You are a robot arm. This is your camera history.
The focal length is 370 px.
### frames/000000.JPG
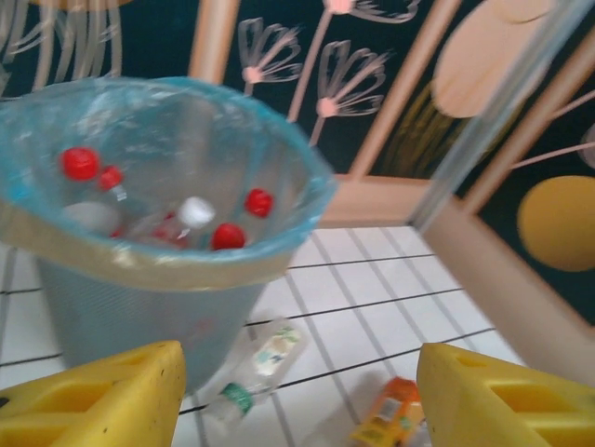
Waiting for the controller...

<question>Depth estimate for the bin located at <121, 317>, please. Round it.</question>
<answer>It's 29 cm away.</answer>
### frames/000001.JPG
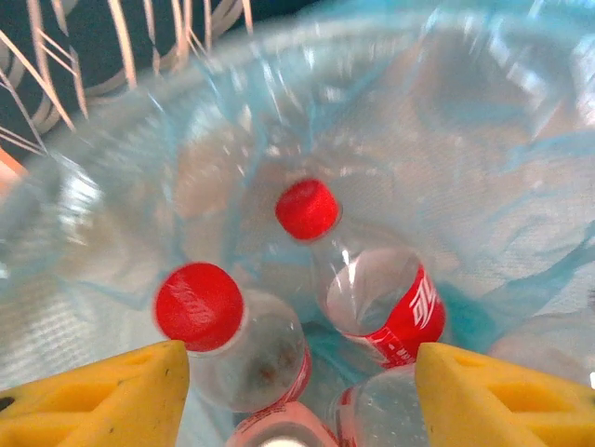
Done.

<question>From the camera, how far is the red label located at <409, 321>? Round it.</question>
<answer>About 21 cm from the camera.</answer>
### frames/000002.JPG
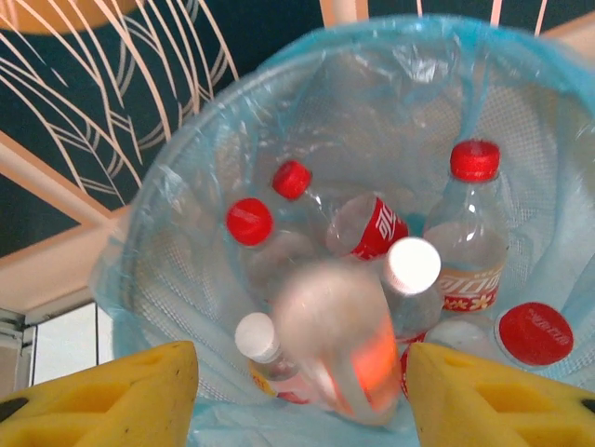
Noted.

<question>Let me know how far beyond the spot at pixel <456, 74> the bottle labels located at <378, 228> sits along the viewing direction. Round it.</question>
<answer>10 cm behind.</answer>
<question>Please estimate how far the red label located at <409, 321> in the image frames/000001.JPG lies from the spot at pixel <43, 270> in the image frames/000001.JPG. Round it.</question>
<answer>roughly 18 cm</answer>
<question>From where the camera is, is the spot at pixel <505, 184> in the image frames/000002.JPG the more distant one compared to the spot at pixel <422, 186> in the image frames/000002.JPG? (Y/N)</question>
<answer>N</answer>
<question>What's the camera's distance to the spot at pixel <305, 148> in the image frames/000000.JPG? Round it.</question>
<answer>The spot at pixel <305, 148> in the image frames/000000.JPG sits about 38 cm away.</answer>
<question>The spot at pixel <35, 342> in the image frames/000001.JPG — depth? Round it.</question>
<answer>Somewhere near 11 cm.</answer>
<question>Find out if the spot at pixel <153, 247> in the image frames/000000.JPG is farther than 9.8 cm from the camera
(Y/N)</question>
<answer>Y</answer>
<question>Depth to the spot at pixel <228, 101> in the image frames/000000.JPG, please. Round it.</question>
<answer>Close to 41 cm.</answer>
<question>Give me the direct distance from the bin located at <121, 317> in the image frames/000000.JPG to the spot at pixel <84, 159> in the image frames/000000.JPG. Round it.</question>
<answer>Somewhere around 15 cm.</answer>
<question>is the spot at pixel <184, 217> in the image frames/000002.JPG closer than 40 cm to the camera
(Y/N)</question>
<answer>Y</answer>
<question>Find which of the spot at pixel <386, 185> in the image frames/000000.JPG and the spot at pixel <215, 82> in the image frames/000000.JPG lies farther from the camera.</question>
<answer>It's the spot at pixel <386, 185> in the image frames/000000.JPG.</answer>
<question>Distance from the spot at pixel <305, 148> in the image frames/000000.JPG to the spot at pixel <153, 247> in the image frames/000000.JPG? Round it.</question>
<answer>21 cm</answer>
